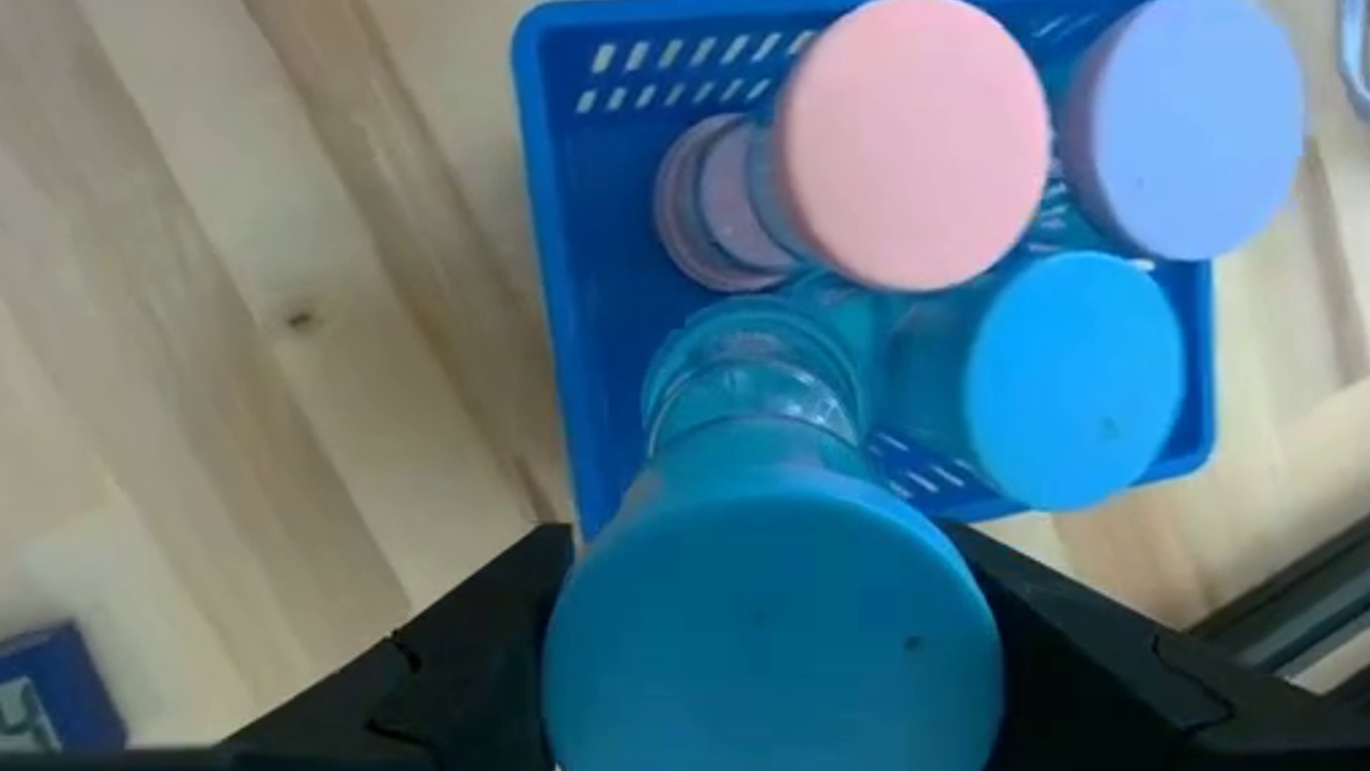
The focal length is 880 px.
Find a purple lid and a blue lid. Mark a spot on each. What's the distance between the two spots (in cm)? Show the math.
Purple lid: at (1185, 125), depth ~ 14.2 cm
Blue lid: at (1071, 384), depth ~ 14.2 cm
Offset in the image plane ~ 4.6 cm
Depth offset = 14.2 - 14.2 = 0.0 cm
Total distance = sqrt(offset in the image plane**2 + depth offset**2) = sqrt(4.6**2 + 0.0**2) = 4.6 cm
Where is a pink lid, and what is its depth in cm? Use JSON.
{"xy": [907, 138], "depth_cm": 13.0}
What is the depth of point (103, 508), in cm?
20.2
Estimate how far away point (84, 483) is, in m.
0.200
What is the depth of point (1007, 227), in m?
0.135
